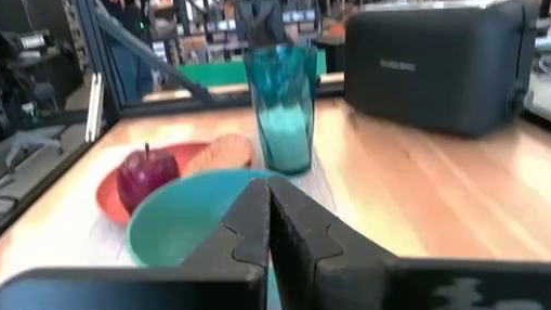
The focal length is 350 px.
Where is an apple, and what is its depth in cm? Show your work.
Position in the image: (148, 169)
Edges: (118, 193), (170, 153)
Apparent size = sqrt((170 - 118)^2 + (193 - 153)^2) = 66 px
Physical size ≈ 6.9 cm
Distance from the camera = focal length * physical size / apparent size = 350 * 6.9 / 66 = 36.6 cm
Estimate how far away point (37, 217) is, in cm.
45.8
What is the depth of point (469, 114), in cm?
47.3
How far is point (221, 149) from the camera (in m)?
0.473
